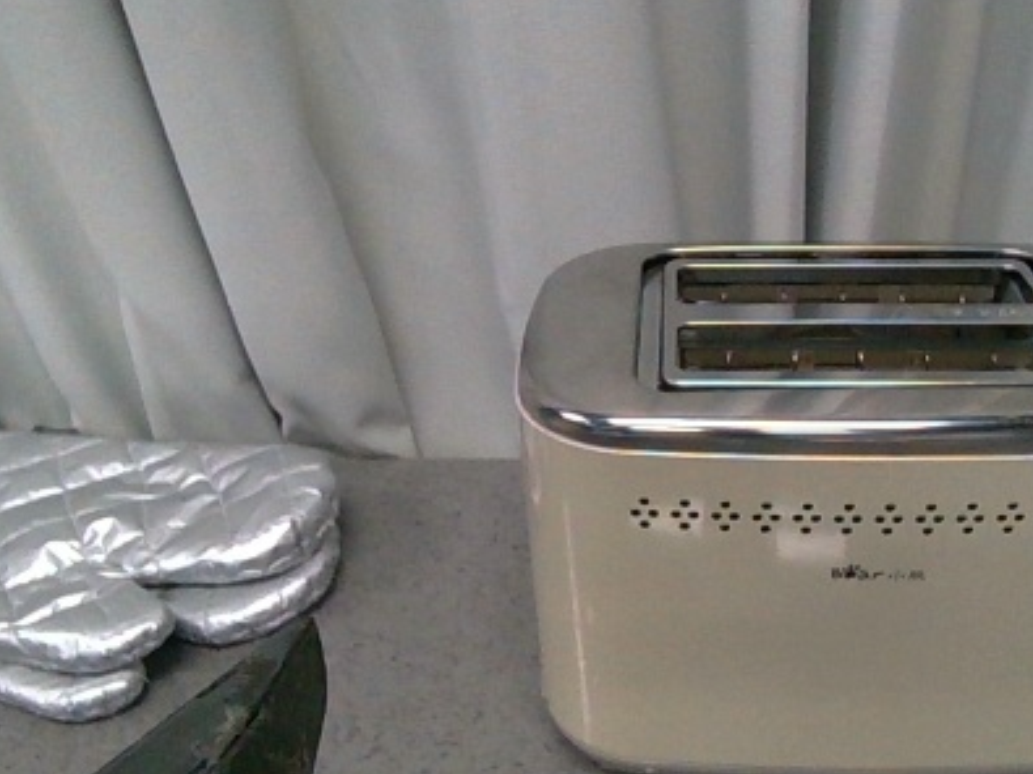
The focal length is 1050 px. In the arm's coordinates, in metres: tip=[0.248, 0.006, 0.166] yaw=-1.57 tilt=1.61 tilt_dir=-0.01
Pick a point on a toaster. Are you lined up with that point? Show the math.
Toaster: at (880, 521)
Going straight down, the gripper lands: below the image
Error right in the image ≈ 0.064 m
Error up in the image ≈ 0.206 m
Image right, in the arm's axes = (cos(yaw), sin(yaw)) = (cos(-1.57), sin(-1.57)) = (0.001, -1.000)
Image up, in the arm's axes = (-sin(yaw), cos(yaw)) = (1.000, 0.001)
Move = error right · image right + error up · image up = 0.064 · (0.001, -1.000) + 0.206 · (1.000, 0.001) = (0.206, -0.064) m
Target = tip + move = (0.248, 0.006) + (0.206, -0.064) = (0.454, -0.058) m
Distance to move = √(0.206² + (-0.064)²) = 0.216 m
Lined up (within 0.02 m)? 0.216 ≥ 0.02, so no
